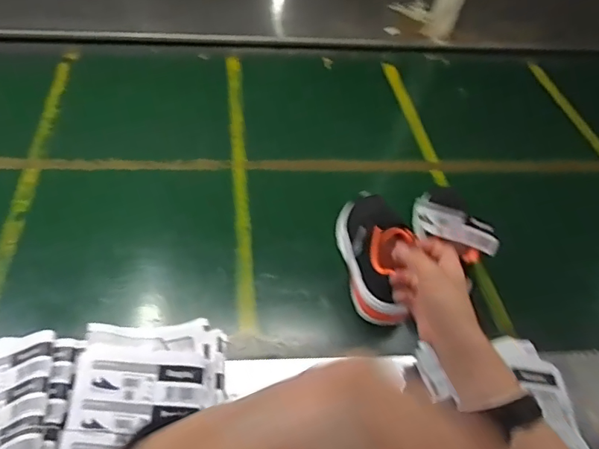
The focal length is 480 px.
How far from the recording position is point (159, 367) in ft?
1.69

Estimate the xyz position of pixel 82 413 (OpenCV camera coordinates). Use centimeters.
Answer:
(-22.9, 19.8, 47.5)

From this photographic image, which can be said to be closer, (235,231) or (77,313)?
(77,313)

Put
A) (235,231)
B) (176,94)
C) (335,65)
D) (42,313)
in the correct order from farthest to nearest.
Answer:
(335,65)
(176,94)
(235,231)
(42,313)

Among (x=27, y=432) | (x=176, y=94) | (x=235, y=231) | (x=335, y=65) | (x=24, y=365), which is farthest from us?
(x=335, y=65)

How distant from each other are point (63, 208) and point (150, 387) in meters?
0.37

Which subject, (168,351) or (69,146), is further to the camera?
(69,146)

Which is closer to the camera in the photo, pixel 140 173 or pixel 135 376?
pixel 135 376

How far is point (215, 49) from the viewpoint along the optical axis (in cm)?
106.5

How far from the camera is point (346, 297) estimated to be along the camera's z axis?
70.1cm

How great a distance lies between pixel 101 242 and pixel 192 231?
0.14 m

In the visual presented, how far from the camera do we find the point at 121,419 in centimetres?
47.7

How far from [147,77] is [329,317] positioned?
25.18 inches

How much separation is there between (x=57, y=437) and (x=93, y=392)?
0.174 feet

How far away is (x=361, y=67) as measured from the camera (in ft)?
3.53

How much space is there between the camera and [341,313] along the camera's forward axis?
701 millimetres

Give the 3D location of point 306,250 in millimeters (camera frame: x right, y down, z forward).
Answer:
(6, 40, 737)

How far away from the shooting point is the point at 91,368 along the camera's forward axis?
1.649 ft

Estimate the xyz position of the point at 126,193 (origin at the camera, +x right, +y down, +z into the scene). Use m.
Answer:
(-0.288, -0.051, 0.759)

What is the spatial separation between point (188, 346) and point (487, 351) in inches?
12.48

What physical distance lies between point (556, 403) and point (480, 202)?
516 mm

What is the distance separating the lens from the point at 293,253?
73.9 cm

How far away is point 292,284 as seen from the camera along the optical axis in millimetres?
720
